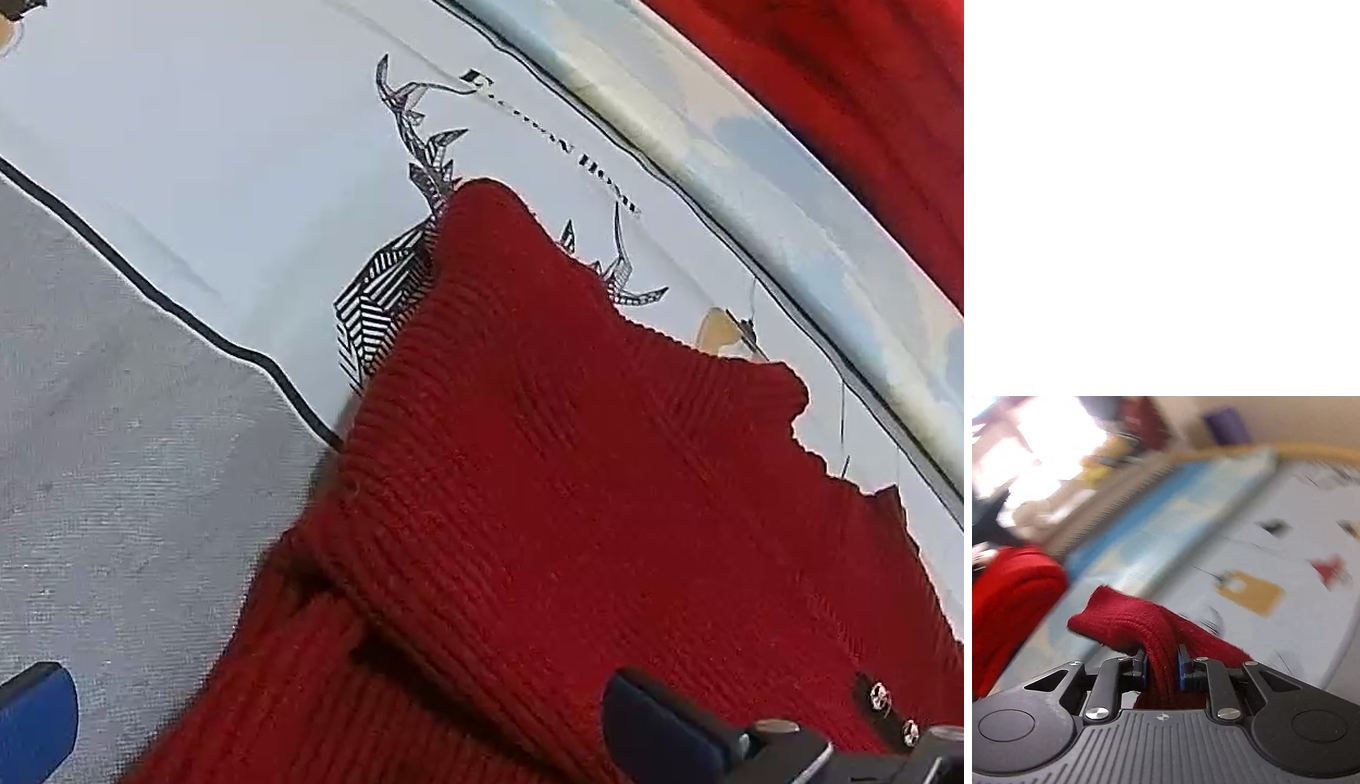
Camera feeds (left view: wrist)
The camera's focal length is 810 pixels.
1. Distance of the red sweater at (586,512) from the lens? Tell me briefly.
I'd estimate 27.0 centimeters.
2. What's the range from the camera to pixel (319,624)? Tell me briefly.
That's 19.5 centimeters.
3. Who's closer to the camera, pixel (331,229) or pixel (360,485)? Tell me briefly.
Pixel (360,485) is in front.
